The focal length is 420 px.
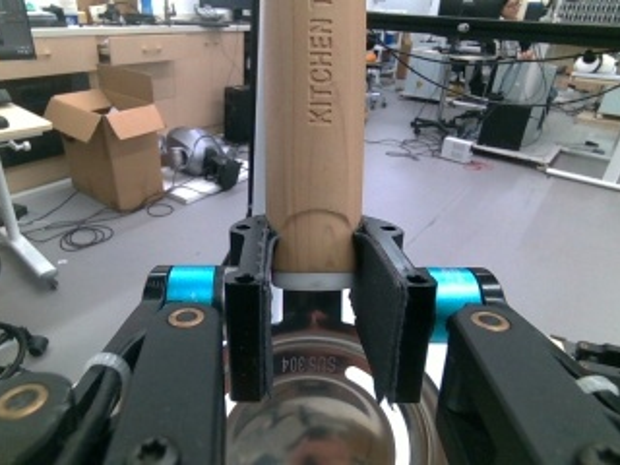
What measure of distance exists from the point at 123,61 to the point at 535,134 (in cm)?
324.3

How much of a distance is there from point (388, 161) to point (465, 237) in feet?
3.75

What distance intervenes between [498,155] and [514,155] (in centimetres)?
16.4

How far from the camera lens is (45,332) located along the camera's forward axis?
4.358 feet

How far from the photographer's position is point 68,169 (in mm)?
2288

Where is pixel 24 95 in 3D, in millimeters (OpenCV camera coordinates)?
(-1527, -731, 2102)

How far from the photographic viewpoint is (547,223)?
2459mm

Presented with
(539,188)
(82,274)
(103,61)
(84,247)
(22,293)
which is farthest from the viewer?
(539,188)

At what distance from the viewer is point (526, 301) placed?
1784 millimetres

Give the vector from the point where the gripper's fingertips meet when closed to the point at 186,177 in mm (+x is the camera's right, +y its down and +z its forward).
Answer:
(-748, -342, 2382)

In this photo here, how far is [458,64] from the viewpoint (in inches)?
161.76

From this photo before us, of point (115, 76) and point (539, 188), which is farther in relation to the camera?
point (539, 188)

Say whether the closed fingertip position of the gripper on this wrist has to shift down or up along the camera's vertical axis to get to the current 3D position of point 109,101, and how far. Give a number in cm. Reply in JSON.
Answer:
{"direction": "up", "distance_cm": 73.9}

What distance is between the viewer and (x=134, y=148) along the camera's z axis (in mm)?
2050

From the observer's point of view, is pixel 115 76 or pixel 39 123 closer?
pixel 39 123

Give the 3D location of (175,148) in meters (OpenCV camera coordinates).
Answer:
(-0.799, -0.499, 2.427)

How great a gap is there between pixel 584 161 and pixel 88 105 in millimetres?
3587

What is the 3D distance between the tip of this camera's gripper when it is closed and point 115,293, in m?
1.63

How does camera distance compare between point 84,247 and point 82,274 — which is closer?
point 82,274

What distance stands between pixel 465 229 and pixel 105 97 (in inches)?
82.77

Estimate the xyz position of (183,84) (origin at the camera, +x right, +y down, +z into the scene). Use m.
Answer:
(-0.895, -1.043, 2.884)

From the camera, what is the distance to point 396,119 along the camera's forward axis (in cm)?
440.1

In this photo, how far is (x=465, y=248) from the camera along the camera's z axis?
2.12 meters

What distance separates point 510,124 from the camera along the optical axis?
3395 millimetres

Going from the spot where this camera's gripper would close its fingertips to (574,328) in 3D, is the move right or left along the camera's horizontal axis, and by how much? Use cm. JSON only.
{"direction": "right", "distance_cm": 98.1}

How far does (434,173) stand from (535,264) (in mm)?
1162

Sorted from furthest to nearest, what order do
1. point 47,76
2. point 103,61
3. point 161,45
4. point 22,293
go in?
point 161,45 → point 103,61 → point 47,76 → point 22,293
